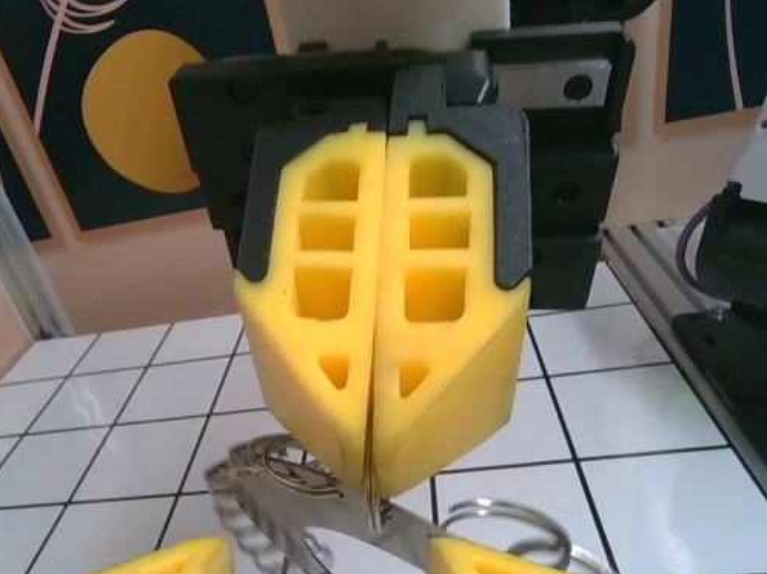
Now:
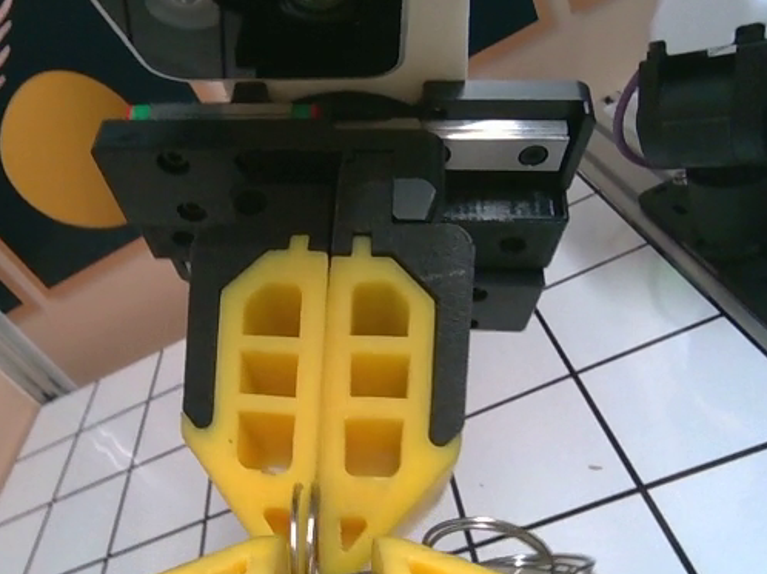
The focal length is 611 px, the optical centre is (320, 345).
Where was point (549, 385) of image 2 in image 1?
[548, 463]
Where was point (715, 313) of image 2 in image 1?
[723, 443]
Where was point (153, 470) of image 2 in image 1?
[136, 432]
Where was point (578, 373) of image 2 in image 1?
[580, 460]
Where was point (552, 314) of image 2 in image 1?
[565, 399]
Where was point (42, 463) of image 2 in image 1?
[21, 396]
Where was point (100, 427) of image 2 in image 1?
[90, 378]
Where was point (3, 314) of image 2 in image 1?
[29, 241]
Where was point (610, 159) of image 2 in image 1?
[652, 277]
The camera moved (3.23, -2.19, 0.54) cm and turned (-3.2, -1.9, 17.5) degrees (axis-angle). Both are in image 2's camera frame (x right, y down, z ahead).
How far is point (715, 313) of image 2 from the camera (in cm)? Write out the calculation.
Same point in image 1: (723, 443)
Lens distortion: small
Without the rotation = (723, 443) rotated by (3.2, 1.9, -17.5) degrees = (758, 280)
Disparity in x = 758 − 715 = 43 px
Pixels from centre = 758 − 320 = 438 px
Depth = (focal length × move right − pixels from centre × move ahead) ÷ disparity = (611 × 3.23 − 438 × 0.54) ÷ 43 = (1973.53 − 236.52) ÷ 43 = 1737.01 ÷ 43 = 40.4 cm
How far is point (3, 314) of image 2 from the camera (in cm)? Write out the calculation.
Same point in image 1: (29, 241)
Lens distortion: small
Without the rotation = (29, 241) rotated by (3.2, 1.9, -17.5) degrees = (29, 297)
Disparity in x = 29 − 3 = 26 px
Pixels from centre = 29 − 320 = -291 px
Depth = (focal length × move right − pixels from centre × move ahead) ÷ disparity = (611 × 3.23 − (-291) × 0.54) ÷ 26 = (1973.53 − (-157.14)) ÷ 26 = 2130.67 ÷ 26 = 81.9 cm
